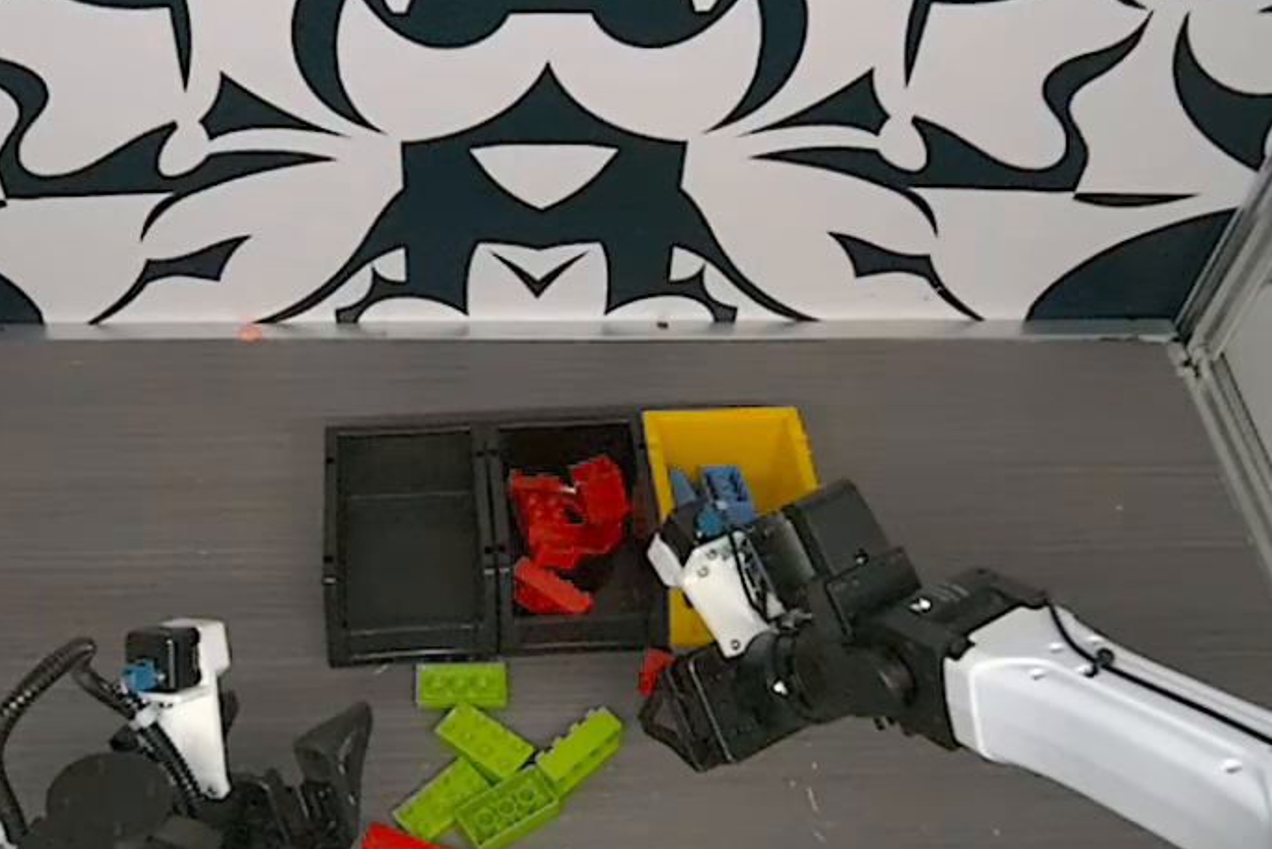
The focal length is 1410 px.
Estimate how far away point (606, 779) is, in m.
0.993
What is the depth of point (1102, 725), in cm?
57.2
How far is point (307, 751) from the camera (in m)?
0.742
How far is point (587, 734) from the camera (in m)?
0.962
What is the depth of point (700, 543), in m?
0.828
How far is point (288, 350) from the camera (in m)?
1.269
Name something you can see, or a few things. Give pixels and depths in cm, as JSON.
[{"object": "green lego upside down", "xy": [500, 816], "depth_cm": 92.9}, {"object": "green lego flat top", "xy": [439, 688], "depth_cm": 101.4}, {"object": "green lego 2x4", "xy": [502, 751], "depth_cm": 96.6}, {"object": "green lego long", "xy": [442, 799], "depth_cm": 95.3}]
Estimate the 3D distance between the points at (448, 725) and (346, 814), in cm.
22.2
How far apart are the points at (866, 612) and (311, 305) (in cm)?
68.3
